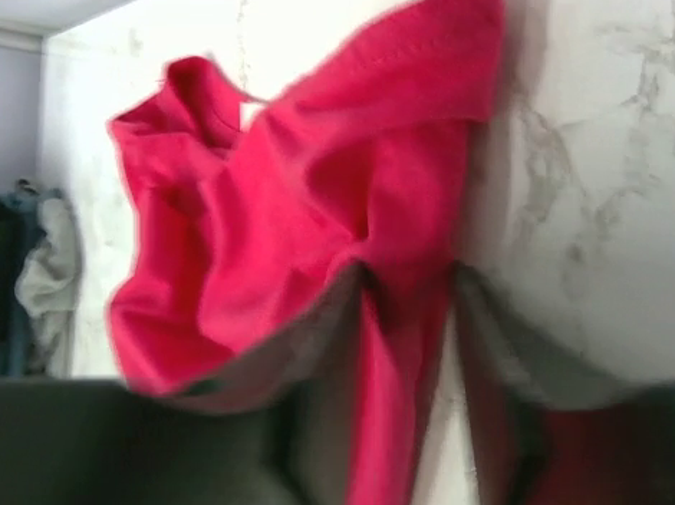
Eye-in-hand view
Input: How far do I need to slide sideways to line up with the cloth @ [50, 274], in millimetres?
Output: left 292
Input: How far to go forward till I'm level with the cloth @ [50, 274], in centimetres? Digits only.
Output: 16.5
